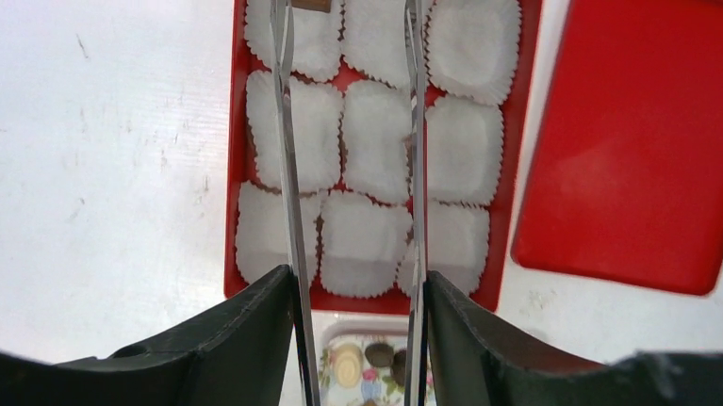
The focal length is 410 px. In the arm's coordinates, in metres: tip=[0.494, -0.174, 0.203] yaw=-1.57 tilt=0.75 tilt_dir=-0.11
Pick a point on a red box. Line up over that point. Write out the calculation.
Red box: pixel (390, 303)
Where the gripper would land: (344, 221)
Gap right in the image ~ 0.037 m
Gap up in the image ~ -0.066 m
Image right, in the arm's axes = (cos(yaw), sin(yaw)) = (cos(-1.57), sin(-1.57)) = (0.001, -1.000)
Image up, in the arm's axes = (-sin(yaw), cos(yaw)) = (1.000, 0.001)
Move = gap right * image right + gap up * image up = 0.037 * (0.001, -1.000) + (-0.066) * (1.000, 0.001) = (-0.066, -0.037) m
New position = tip + move = (0.494, -0.174) + (-0.066, -0.037) = (0.428, -0.211) m
Distance to move = sqrt((-0.066)**2 + (-0.037)**2) = 0.076 m
Lined up already (within 0.02 m)? 0.076 >= 0.02, so no
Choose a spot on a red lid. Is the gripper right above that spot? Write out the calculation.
Red lid: pixel (662, 93)
Where the gripper would land: (344, 221)
Gap right in the image ~ 0.269 m
Gap up in the image ~ 0.108 m
Image right, in the arm's axes = (cos(yaw), sin(yaw)) = (cos(-1.57), sin(-1.57)) = (0.001, -1.000)
Image up, in the arm's axes = (-sin(yaw), cos(yaw)) = (1.000, 0.001)
Move = gap right * image right + gap up * image up = 0.269 * (0.001, -1.000) + 0.108 * (1.000, 0.001) = (0.108, -0.269) m
New position = tip + move = (0.494, -0.174) + (0.108, -0.269) = (0.602, -0.443) m
Distance to move = sqrt(0.108**2 + (-0.269)**2) = 0.290 m
Lined up (within 0.02 m)? 0.290 >= 0.02, so no
